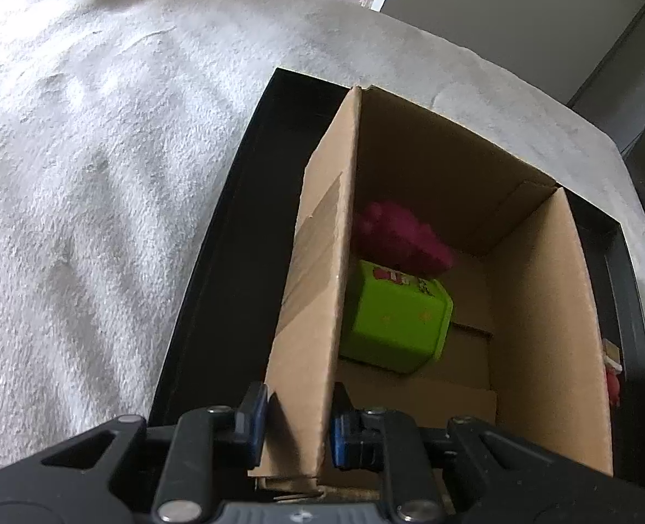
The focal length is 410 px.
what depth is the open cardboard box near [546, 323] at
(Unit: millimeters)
Depth: 209 millimeters.

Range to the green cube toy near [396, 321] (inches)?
Approximately 7.5 inches.

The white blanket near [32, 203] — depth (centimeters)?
I'd estimate 21.3 centimeters.

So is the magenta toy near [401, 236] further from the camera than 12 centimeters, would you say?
Yes.

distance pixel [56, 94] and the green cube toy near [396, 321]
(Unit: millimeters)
324 millimeters or so.

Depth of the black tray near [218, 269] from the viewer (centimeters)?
22.4 centimeters, roughly.

